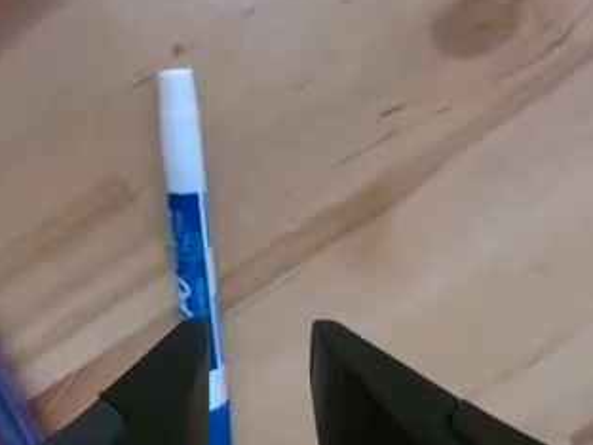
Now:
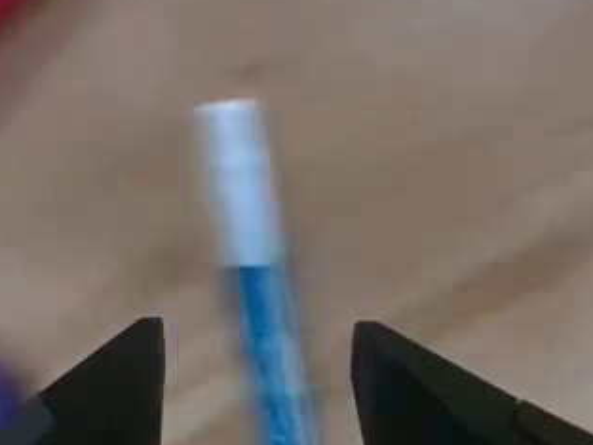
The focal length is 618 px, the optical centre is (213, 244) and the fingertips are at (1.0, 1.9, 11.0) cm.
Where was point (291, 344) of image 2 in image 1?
[210, 257]
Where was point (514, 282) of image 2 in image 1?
[349, 220]
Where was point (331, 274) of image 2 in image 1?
[236, 205]
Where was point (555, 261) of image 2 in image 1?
[371, 207]
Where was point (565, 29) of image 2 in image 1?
[380, 44]
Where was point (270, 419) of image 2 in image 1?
[194, 317]
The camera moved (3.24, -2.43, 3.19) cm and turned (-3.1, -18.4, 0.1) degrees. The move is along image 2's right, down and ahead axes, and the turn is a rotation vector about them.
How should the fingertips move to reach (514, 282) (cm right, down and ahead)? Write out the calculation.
Same point in image 1: (349, 220)
Lens distortion: small
Corrected for the turn = (349, 220) rotated by (3.1, 18.4, -0.1) degrees = (583, 180)
Shift in y = 180 − 282 = -102 px
Pixels from centre = 180 − 244 = -64 px
Depth = (focal length × move down − pixels from centre × move ahead) / shift = (618 × (-2.43) − (-64) × 3.19) / (-102) = (-1501.74 − (-204.16)) / (-102) = -1297.58 / (-102) = 12.7 cm
Right of the camera = (x − centre x) × depth / focal length = (514 − 213) × 12.7 / 618 = 6.2 cm
Down from the camera = (y − centre y) × depth / focal length = (282 − 244) × 12.7 / 618 = 0.8 cm
From the fingertips = (right, down, depth) − fingertips = (6.2, 0.8, 12.7) − (1.0, 1.9, 11.0) = (5.2, -1.1, 1.7) cm
Between the fingers? no
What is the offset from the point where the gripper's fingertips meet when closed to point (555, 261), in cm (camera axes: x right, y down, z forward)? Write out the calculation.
Same point in image 1: (371, 207)
Lens distortion: small
Corrected for the turn = (371, 207) rotated by (3.1, 18.4, -0.1) degrees = (612, 164)
Shift in y = 164 − 261 = -97 px
Pixels from centre = 164 − 244 = -80 px
Depth = (focal length × move down − pixels from centre × move ahead) / shift = (618 × (-2.43) − (-80) × 3.19) / (-97) = (-1501.74 − (-255.2)) / (-97) = -1246.54 / (-97) = 12.9 cm
Right of the camera = (x − centre x) × depth / focal length = (555 − 213) × 12.9 / 618 = 7.1 cm
Down from the camera = (y − centre y) × depth / focal length = (261 − 244) × 12.9 / 618 = 0.4 cm
From the fingertips = (right, down, depth) − fingertips = (7.1, 0.4, 12.9) − (1.0, 1.9, 11.0) = (6.1, -1.5, 1.9) cm
Between the fingers? no
